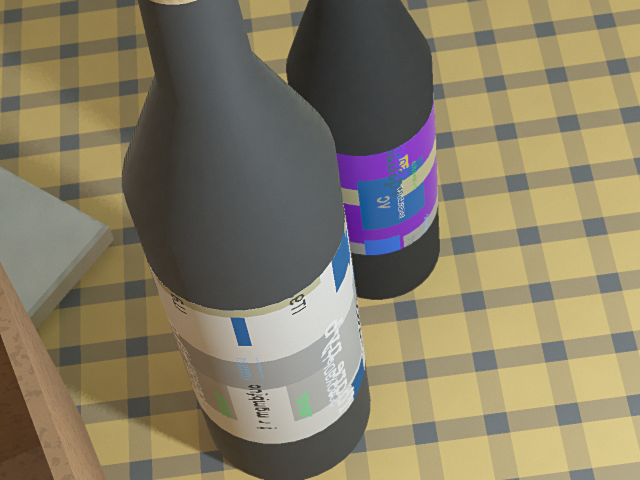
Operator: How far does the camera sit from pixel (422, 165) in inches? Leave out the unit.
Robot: 23.9
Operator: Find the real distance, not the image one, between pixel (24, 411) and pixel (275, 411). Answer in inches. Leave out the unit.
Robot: 4.8
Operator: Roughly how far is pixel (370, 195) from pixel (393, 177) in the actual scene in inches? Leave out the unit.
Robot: 0.6
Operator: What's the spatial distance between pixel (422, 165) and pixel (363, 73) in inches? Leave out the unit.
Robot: 2.8
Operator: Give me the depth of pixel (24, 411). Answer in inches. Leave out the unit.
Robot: 24.4
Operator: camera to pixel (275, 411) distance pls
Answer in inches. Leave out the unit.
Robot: 22.5
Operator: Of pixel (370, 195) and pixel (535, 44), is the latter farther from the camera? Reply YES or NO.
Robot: YES
